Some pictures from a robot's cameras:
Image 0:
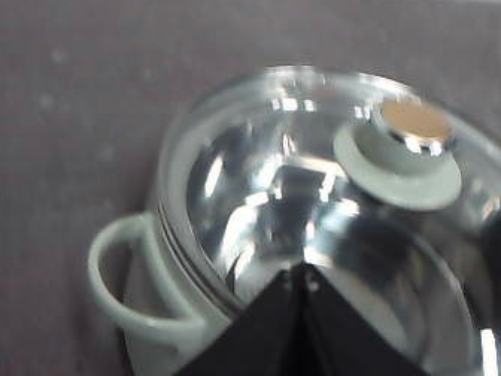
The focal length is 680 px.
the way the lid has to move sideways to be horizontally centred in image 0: left.
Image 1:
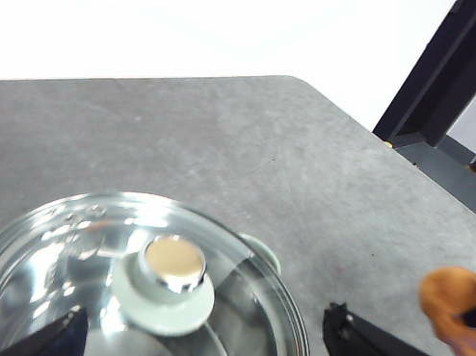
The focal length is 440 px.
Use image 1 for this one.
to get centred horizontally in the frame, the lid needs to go right.
